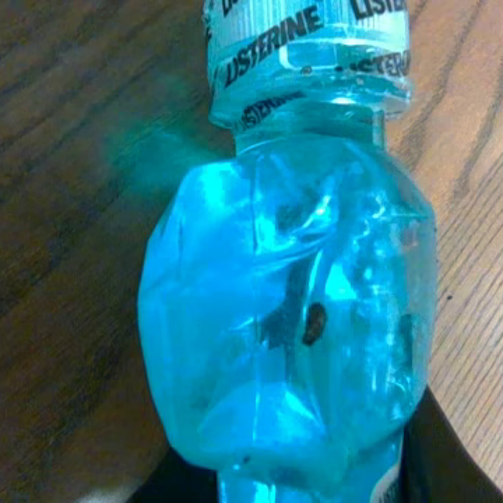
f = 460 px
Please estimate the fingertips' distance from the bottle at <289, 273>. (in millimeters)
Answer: Something like 49 millimeters.
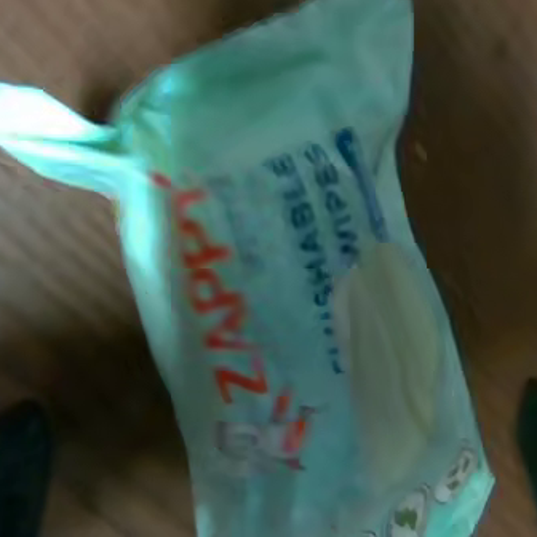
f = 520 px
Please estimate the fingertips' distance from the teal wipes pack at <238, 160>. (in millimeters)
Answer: Something like 52 millimeters.
